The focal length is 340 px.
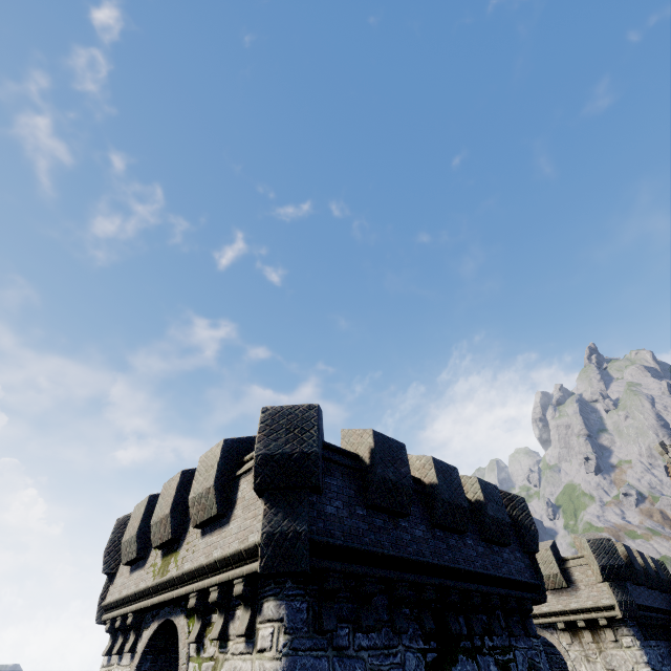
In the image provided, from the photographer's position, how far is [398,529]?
8.09m

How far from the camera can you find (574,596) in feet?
56.9

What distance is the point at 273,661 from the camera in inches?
219

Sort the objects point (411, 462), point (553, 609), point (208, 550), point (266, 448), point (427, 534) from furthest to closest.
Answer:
point (553, 609) → point (411, 462) → point (427, 534) → point (208, 550) → point (266, 448)

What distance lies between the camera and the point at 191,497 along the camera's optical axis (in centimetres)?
864

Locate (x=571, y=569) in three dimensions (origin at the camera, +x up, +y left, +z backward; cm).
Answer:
(-1247, -1259, -1786)

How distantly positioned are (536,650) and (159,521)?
11.7m

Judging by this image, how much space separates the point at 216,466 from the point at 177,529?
2.63m

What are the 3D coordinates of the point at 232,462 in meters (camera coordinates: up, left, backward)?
(-3.27, 2.65, -8.62)

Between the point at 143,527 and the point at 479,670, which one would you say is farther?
the point at 143,527

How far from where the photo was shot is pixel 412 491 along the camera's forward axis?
27.9 feet

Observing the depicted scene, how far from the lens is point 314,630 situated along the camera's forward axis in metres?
5.98

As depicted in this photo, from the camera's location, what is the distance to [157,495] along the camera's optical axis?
11594 millimetres

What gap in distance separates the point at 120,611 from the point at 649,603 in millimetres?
24887

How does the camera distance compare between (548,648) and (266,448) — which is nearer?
(266,448)

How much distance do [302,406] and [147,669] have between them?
8262 millimetres

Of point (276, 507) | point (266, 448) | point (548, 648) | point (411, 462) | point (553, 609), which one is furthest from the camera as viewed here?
point (548, 648)

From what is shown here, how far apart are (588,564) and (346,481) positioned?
1821cm

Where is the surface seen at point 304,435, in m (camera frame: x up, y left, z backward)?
(-2.16, 0.67, -7.25)

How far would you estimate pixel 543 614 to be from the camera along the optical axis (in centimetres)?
1791

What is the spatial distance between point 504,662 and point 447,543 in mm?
3265

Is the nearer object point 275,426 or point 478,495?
point 275,426

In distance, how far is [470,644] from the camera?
8297 mm
